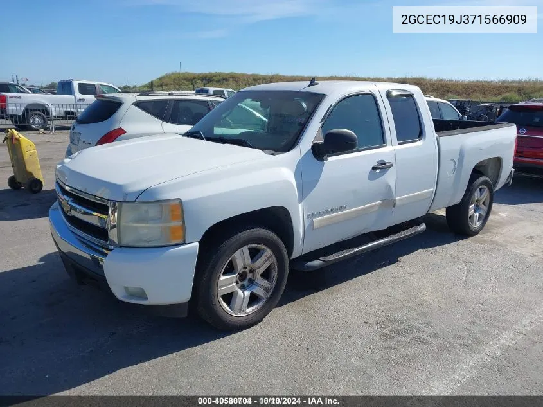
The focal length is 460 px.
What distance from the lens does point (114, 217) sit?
309 centimetres

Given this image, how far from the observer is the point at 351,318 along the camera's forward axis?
390 centimetres

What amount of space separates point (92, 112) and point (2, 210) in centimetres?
202

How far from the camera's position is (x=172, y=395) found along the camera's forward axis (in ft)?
9.47

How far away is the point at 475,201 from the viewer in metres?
6.02

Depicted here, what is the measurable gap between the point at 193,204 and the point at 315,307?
1633 mm

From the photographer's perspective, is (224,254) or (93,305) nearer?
(224,254)

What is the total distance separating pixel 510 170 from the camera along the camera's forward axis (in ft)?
21.4

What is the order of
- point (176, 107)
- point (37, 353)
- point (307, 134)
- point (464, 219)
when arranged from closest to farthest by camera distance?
point (37, 353) < point (307, 134) < point (464, 219) < point (176, 107)

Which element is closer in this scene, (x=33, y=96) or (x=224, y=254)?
(x=224, y=254)

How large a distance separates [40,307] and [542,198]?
8.63 m

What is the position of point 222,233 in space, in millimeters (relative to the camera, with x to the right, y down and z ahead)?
(-366, 223, 3371)

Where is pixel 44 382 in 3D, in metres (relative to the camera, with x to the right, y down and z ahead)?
(-1.48, 1.17, 2.96)

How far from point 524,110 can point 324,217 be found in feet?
26.0

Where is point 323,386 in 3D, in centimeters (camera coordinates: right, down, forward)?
(34, 121, 300)

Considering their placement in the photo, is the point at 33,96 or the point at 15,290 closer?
the point at 15,290

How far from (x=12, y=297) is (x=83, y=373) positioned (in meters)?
1.48

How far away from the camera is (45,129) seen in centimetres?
1786

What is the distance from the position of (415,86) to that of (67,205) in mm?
3902

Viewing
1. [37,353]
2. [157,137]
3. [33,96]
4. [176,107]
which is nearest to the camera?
[37,353]

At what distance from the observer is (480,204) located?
6.16 m

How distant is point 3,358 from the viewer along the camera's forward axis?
3191mm

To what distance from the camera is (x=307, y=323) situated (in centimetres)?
379
